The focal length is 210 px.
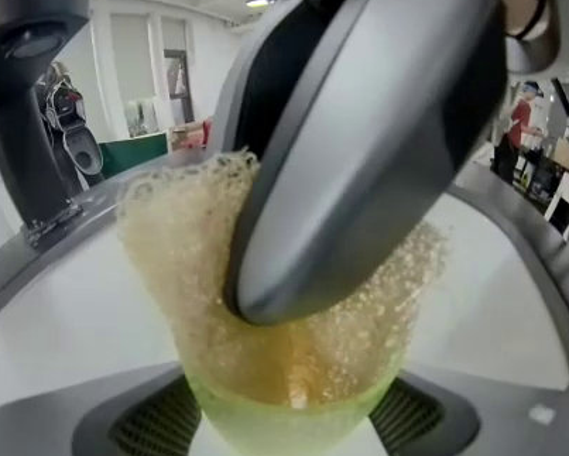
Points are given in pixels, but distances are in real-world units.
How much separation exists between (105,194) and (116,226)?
0.046 metres

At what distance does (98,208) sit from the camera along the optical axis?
0.460 ft

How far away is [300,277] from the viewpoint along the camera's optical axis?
4.1 cm

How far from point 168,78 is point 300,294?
4.548 metres

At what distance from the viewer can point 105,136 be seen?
245.7cm

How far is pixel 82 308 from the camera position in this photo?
0.106 metres

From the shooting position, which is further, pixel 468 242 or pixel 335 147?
pixel 468 242

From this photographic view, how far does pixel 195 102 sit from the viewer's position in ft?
12.011

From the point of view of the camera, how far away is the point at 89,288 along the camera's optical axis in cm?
11.7

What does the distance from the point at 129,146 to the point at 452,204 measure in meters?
3.122

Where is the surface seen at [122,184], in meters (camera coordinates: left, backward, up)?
(0.163, -0.186, 0.049)

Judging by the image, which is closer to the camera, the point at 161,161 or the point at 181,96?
the point at 161,161

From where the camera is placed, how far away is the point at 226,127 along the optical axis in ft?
0.250

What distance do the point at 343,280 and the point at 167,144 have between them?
356.4 centimetres

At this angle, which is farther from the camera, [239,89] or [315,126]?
[239,89]

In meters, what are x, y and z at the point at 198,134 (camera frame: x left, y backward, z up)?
(1.190, -2.820, 1.336)

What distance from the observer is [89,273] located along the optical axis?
121 millimetres
